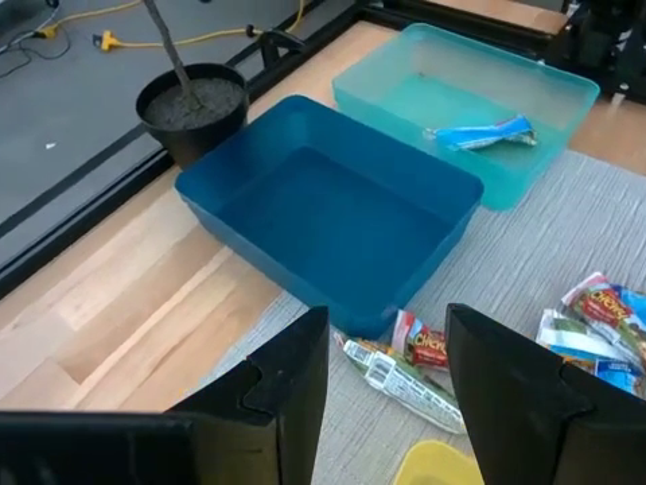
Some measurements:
Checking: how far is the point at (551,264) from my camera right now? Answer in m. Answer in a sentence.
=> The scene depth at the point at (551,264) is 0.421 m.
What distance is the point at (361,206) from the camera at? Answer in m. Answer in a sentence.
=> The estimated depth of the point at (361,206) from the camera is 0.488 m.
how far between the point at (154,321) and the point at (495,181)
Answer in m. Answer in a sentence.
=> The point at (154,321) and the point at (495,181) sit about 0.365 m from each other.
What's the depth to the point at (495,181)? Answer in m. Answer in a sentence.
=> Looking through the camera, the point at (495,181) is about 0.434 m away.
